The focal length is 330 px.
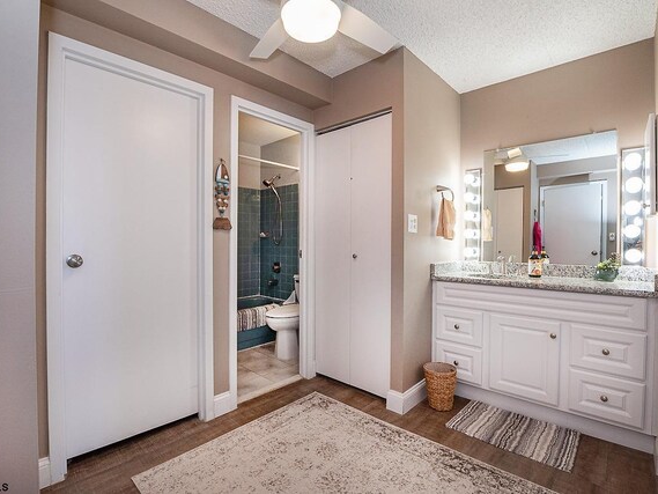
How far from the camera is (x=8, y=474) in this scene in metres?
0.84

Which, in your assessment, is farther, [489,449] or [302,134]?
[302,134]

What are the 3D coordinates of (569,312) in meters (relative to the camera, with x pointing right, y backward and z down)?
(1.40, -1.97, 0.39)

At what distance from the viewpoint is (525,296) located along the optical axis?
2.13m

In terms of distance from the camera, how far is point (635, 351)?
178 centimetres

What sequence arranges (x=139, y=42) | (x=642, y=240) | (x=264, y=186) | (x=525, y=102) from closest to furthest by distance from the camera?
(x=139, y=42), (x=642, y=240), (x=525, y=102), (x=264, y=186)

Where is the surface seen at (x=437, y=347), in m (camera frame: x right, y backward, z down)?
(0.81, -2.51, 0.75)

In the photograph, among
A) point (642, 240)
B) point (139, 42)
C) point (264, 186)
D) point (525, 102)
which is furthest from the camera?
point (264, 186)

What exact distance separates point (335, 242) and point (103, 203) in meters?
1.54

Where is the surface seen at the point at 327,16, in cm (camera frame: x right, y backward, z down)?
(-1, -140, -97)

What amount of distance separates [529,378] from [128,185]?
8.64 feet

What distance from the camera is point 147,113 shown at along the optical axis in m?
1.86

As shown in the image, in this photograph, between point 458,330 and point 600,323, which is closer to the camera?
point 600,323

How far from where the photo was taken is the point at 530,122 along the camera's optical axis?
8.41ft

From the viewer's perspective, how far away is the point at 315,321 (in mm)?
2776

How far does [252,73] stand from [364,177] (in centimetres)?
101

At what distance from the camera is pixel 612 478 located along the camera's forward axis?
1.60 metres

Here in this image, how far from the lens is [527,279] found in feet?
7.65

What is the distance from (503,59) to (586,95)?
0.62 metres

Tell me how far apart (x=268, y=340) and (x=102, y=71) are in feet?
9.37

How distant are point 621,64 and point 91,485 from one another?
3806 mm

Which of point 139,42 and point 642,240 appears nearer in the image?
point 139,42

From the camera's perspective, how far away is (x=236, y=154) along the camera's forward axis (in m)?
2.22
